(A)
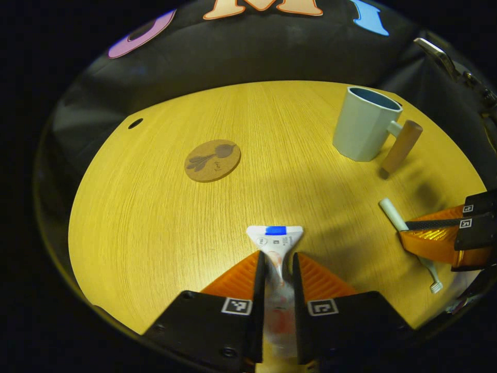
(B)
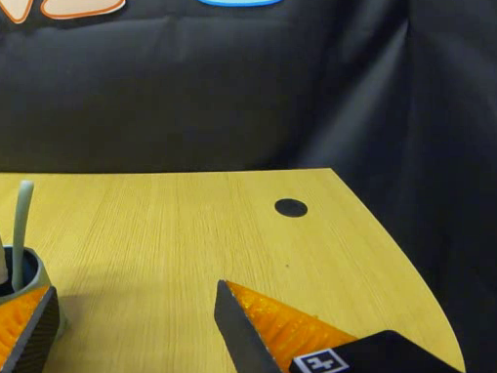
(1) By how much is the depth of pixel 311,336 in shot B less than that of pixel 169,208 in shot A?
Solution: 89 mm
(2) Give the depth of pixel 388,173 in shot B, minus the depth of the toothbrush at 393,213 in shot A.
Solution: 594 mm
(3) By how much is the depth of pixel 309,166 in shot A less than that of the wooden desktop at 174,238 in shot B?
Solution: 206 mm
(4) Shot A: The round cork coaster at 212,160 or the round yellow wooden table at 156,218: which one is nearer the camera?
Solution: the round yellow wooden table
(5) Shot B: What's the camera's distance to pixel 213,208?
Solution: 494 mm
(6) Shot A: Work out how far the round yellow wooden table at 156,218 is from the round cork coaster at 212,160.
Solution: 118 mm
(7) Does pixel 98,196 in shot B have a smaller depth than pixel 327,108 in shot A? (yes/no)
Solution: no
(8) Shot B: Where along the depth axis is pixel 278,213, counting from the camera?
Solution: 495 mm
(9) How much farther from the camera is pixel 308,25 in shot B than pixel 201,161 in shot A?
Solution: 274 mm
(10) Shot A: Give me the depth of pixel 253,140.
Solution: 253 mm
